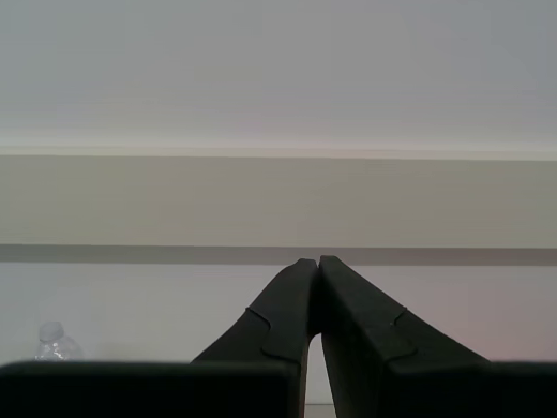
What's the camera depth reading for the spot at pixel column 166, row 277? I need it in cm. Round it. Roughly 54 cm
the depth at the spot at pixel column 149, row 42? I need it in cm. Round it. Roughly 44 cm
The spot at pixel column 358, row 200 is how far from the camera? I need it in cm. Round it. Roughly 49 cm
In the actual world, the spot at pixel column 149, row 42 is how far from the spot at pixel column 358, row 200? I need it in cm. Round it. Roughly 29 cm
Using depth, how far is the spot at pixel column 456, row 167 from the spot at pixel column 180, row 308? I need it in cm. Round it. Roughly 38 cm
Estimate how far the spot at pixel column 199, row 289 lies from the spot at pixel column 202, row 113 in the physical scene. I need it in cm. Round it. Roughly 23 cm
